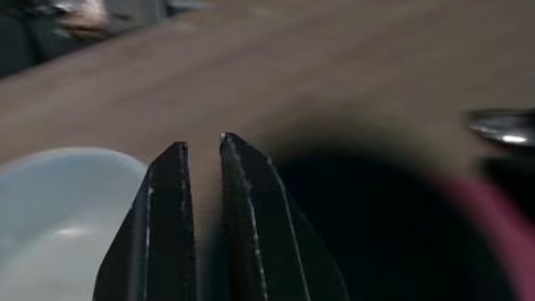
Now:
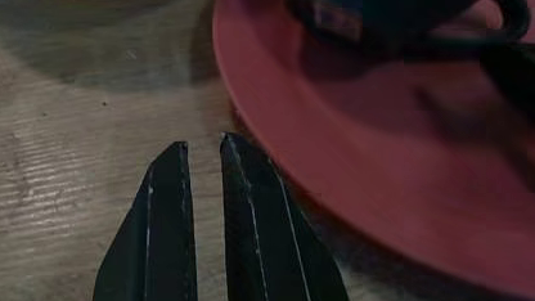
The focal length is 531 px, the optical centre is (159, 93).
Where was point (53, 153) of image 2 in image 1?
out of view
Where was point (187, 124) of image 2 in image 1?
out of view
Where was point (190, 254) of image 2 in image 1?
on the gripper
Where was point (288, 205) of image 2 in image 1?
on the gripper
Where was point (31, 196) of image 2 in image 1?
out of view
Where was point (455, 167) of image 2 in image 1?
out of view
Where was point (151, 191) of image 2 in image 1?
on the gripper
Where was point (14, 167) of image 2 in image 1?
out of view
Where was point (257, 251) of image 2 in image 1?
on the gripper
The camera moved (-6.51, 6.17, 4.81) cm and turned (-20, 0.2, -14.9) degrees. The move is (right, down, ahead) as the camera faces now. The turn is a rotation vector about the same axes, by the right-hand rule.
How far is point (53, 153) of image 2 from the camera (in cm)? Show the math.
Match in image 1: out of view, so can't triangulate
Depth by eye ≈ 19.2 cm
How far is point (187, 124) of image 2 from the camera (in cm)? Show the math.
Match in image 1: out of view, so can't triangulate
Depth by eye ≈ 19.9 cm
